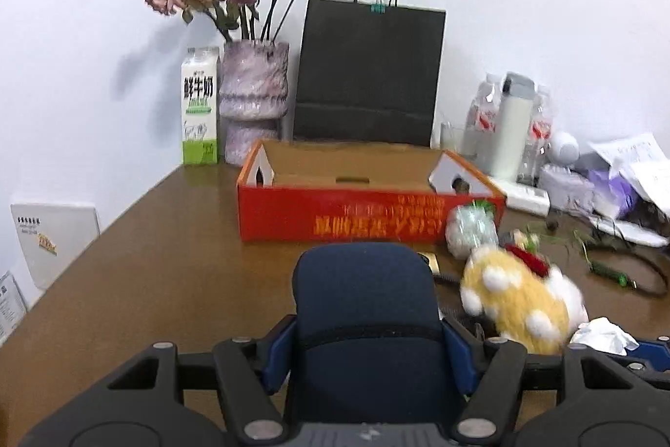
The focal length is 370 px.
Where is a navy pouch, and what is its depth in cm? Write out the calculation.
Position in the image: (365, 297)
Opposite edges: (294, 333), (444, 332)
Apparent span = √((444 − 294)² + (333 − 332)²) = 150 px
Actual span ≈ 5.2 cm
Depth = focal length × actual span / apparent span = 370 × 5.2 / 150 = 12.8 cm
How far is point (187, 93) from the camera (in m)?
0.600
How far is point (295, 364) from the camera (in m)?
0.116
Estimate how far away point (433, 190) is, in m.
0.644
